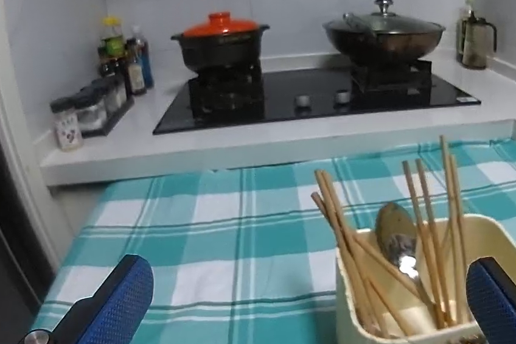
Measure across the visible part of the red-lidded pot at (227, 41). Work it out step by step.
Real span ≈ 19.8 cm
Edge pixels: (180, 45), (261, 36)
Span in the image = sqrt((261 - 180)^2 + (45 - 36)^2) = 81 px
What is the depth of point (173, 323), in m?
0.38
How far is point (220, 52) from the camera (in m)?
0.85
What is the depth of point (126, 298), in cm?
9.2
